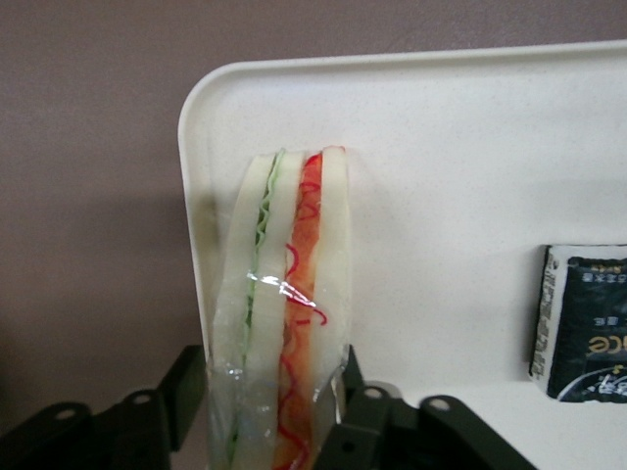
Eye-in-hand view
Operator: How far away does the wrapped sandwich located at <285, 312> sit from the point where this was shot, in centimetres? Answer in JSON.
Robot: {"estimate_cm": 14.5}
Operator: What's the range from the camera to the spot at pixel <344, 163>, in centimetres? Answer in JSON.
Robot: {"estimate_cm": 18.1}
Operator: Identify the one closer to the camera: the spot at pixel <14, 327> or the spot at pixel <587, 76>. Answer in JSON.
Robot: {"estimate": "spot at pixel <587, 76>"}
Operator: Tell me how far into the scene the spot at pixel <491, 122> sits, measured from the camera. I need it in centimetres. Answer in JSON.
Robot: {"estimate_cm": 17.9}
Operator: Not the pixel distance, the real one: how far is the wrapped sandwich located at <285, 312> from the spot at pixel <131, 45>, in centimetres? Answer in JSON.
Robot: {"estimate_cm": 15.1}
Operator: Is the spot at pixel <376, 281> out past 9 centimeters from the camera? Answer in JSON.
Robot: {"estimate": true}
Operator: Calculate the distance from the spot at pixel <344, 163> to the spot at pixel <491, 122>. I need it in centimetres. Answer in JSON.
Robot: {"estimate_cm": 7.2}
